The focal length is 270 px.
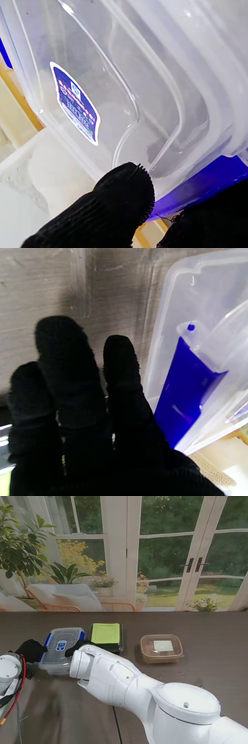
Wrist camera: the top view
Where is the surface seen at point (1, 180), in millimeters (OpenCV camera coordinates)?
(-159, 77, 388)

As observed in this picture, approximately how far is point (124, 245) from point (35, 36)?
0.319ft

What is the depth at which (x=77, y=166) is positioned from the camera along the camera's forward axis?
1.391 ft

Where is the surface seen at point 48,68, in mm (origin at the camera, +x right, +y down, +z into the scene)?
(-33, -25, 135)

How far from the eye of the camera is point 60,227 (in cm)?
6.7

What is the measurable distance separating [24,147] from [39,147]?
0.064 ft

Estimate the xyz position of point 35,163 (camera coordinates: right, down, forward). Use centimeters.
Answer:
(-12.2, 5.8, 41.1)

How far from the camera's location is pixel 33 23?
12.4 centimetres

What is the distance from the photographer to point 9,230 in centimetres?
36.2

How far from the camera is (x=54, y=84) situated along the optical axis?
14.0cm

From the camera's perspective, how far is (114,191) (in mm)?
79

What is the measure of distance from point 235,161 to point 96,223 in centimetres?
4.5

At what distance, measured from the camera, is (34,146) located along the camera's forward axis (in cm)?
42.3

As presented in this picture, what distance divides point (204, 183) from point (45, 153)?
1.189ft

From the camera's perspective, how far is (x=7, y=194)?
381 mm

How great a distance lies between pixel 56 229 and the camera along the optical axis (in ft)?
0.219
